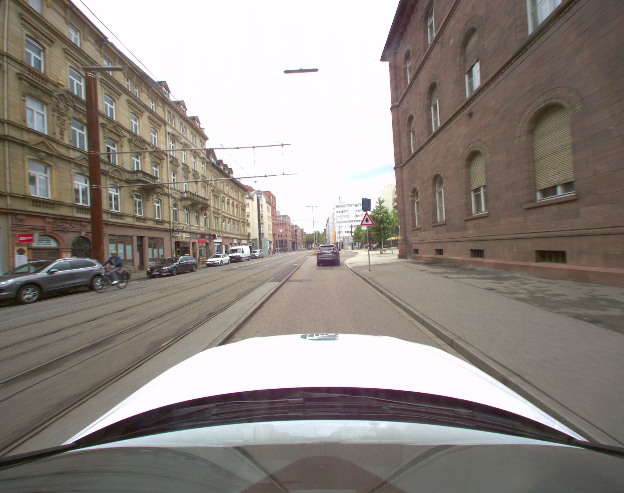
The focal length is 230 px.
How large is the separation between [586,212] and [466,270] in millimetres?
3768

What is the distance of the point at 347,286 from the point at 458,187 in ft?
24.5

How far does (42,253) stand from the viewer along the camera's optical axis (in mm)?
13998

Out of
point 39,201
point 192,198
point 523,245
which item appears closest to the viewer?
point 523,245

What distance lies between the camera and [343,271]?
14484 millimetres

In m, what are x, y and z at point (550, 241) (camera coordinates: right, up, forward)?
(6.81, 0.11, 6.80)

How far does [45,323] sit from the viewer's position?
548cm

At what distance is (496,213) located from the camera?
353 inches

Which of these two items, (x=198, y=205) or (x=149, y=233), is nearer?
(x=149, y=233)

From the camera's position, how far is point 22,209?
12.9 m

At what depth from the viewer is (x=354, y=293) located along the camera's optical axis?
7.50 meters

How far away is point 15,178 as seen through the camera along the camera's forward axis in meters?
12.7

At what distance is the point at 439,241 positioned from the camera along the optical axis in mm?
13054

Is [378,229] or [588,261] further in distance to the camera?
[378,229]

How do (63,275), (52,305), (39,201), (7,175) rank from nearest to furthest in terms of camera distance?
(52,305), (63,275), (7,175), (39,201)

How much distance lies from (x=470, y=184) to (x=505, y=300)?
7760mm

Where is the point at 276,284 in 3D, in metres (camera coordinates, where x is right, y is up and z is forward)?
(-1.59, -1.54, 9.14)

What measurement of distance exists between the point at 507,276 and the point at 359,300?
4854 mm

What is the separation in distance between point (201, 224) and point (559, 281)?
3552 cm

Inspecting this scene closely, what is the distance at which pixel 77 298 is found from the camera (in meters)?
9.72

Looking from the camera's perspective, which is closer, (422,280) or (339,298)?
(339,298)

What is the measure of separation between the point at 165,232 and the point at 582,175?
30.2 m

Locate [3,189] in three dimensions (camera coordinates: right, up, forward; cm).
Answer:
(-1655, 290, 1233)
